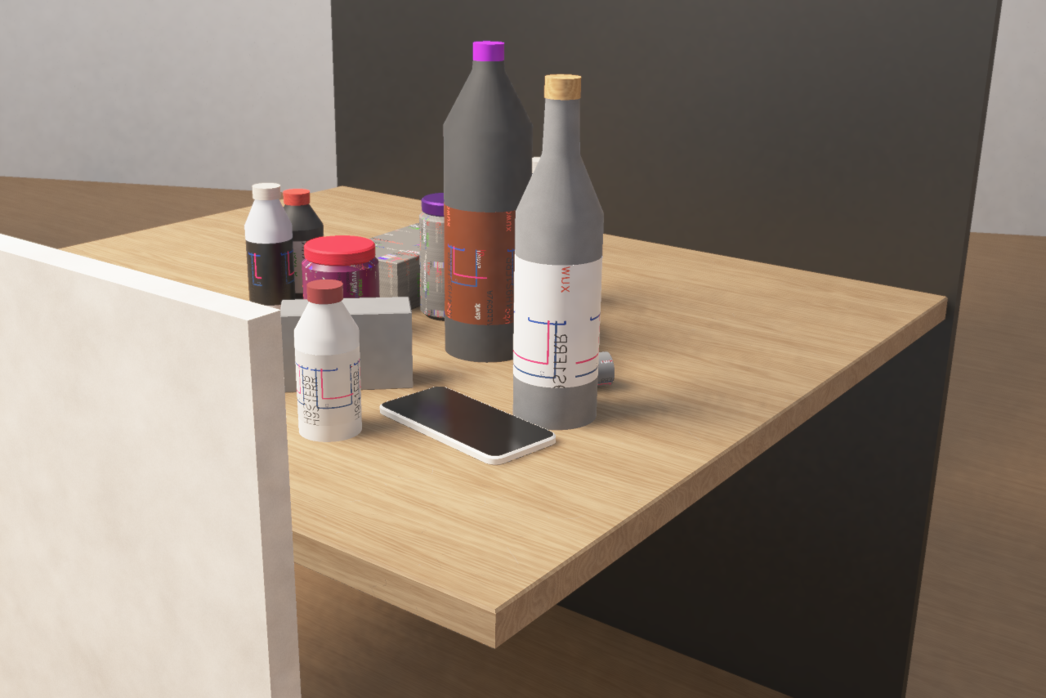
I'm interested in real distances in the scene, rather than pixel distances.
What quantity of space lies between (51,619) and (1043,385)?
9.019 feet

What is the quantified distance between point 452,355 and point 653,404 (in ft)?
0.75

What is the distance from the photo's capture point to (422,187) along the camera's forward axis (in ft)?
6.35

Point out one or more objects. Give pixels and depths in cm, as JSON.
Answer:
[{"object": "bottle", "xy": [328, 366], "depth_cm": 102.0}]

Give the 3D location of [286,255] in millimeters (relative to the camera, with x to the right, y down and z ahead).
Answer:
(-261, -103, 1348)

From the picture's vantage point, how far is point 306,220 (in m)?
1.39

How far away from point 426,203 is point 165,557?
29.09 inches

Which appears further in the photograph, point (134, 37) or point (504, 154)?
point (134, 37)

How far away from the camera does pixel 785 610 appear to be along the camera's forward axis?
1.74m

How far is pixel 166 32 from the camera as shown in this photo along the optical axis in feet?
15.89

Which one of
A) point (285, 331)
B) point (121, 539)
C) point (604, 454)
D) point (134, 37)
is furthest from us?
point (134, 37)

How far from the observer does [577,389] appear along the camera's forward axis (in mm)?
1066

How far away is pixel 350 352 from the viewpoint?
1.03m

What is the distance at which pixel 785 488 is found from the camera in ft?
5.53

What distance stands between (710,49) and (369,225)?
1.800 ft

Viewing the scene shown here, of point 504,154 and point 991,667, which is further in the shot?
point 991,667

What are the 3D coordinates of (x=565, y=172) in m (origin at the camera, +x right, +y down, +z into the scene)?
(0.036, -0.146, 1.016)

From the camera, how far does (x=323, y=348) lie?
3.327ft
